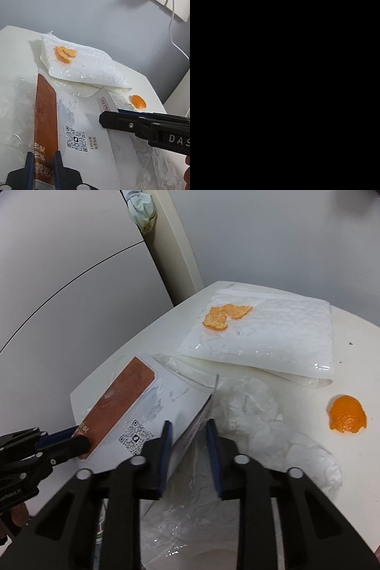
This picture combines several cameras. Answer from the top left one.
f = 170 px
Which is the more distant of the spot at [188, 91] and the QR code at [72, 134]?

the spot at [188, 91]

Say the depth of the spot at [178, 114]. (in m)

roughly 0.446 metres

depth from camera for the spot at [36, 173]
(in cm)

roughly 9.1 centimetres

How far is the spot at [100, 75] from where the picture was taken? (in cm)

roughly 25.9 centimetres

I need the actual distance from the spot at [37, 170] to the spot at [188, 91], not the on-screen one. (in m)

roughly 0.468 metres

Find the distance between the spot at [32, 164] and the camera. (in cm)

roughly 8.9 centimetres

